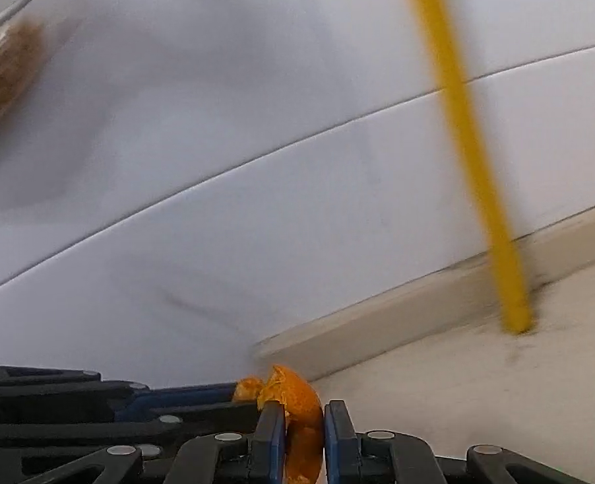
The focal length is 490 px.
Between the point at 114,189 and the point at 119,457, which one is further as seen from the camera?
the point at 114,189

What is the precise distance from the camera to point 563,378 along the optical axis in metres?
0.276

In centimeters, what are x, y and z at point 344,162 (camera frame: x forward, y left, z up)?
(30.8, -2.9, 5.0)

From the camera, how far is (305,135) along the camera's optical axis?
11.76 inches

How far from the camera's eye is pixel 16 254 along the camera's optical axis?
303mm

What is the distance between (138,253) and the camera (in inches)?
12.45

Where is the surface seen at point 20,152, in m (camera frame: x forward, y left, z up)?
(0.273, 0.174, 0.061)

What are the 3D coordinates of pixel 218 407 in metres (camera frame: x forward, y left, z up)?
(0.157, 0.027, -0.055)

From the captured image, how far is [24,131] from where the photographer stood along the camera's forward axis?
0.878ft

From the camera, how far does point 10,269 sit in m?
0.306

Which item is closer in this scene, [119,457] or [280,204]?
[119,457]

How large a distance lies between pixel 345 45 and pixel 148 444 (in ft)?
0.783

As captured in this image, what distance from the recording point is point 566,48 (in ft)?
0.942

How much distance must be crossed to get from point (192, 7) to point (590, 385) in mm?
329

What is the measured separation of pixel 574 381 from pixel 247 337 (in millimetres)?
233

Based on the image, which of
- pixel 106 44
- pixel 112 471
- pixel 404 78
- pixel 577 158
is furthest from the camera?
pixel 577 158

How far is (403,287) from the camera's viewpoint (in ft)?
1.154

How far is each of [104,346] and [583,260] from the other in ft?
1.250

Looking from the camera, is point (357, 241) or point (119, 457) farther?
point (357, 241)

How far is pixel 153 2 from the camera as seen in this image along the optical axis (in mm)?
248

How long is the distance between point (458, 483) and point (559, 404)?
9.20 inches

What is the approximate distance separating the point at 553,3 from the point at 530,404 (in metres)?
0.265

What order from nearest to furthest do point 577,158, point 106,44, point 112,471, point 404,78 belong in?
point 112,471
point 106,44
point 404,78
point 577,158
